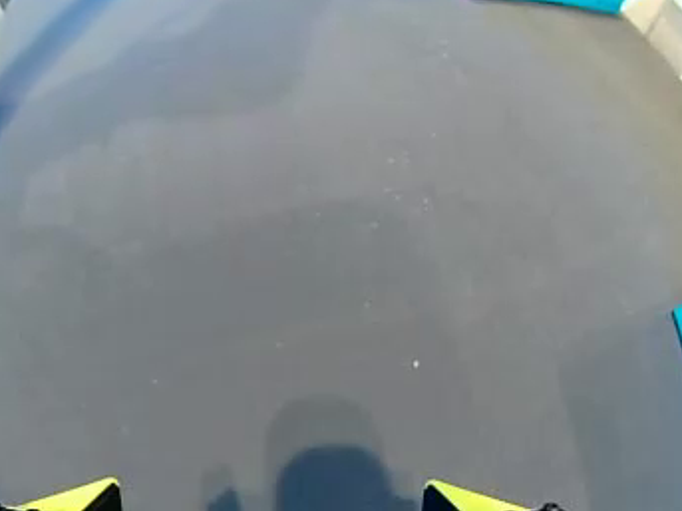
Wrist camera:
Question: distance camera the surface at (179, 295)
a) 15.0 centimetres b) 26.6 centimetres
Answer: b)

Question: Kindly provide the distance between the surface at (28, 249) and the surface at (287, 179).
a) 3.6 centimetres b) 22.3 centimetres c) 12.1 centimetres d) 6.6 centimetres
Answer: b)

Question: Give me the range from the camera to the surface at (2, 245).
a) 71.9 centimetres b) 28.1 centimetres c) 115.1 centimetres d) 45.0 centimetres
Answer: b)

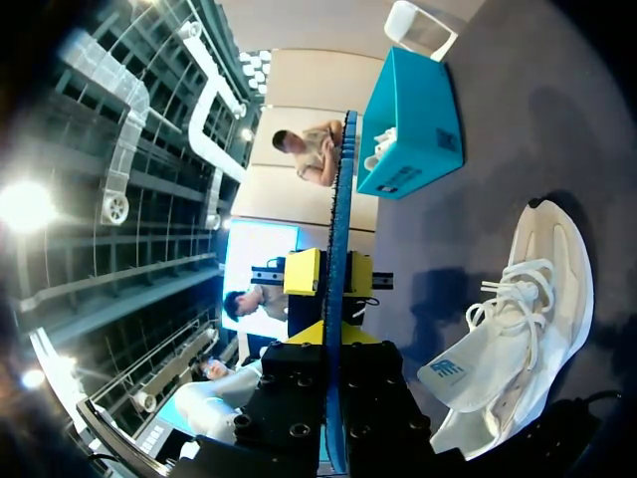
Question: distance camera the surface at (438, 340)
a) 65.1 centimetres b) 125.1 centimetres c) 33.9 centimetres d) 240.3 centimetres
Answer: c)

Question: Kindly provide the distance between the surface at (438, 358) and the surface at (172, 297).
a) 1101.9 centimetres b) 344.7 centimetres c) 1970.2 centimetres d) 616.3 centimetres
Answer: d)

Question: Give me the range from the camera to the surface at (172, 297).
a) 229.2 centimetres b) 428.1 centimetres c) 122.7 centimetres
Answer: b)

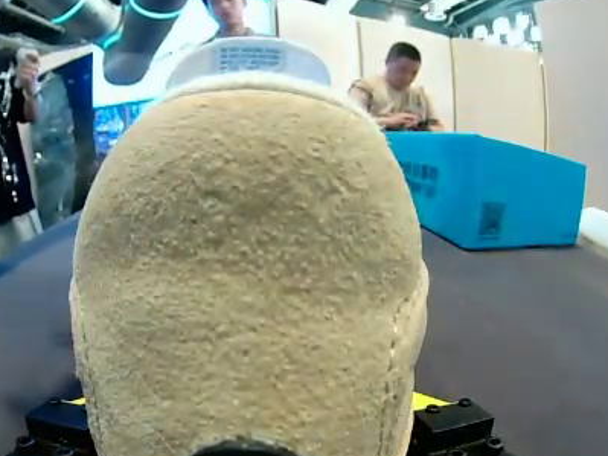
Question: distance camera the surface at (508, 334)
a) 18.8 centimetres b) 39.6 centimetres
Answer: a)

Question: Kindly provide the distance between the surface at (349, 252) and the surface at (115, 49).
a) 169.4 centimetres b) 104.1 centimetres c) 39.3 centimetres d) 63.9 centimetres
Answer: d)

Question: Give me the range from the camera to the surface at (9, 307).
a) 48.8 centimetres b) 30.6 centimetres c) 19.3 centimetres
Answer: c)

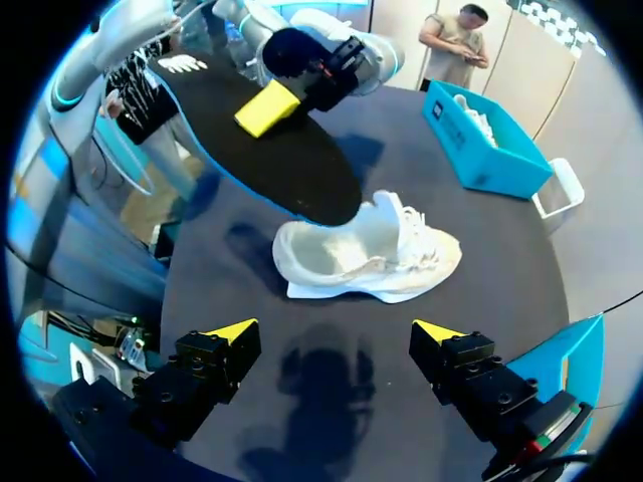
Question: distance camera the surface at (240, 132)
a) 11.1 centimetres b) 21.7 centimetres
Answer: a)

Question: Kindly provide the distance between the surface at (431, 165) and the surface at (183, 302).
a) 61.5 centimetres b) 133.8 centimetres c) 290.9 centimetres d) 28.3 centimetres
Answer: a)

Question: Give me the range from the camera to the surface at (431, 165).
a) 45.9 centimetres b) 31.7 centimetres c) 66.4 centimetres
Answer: a)

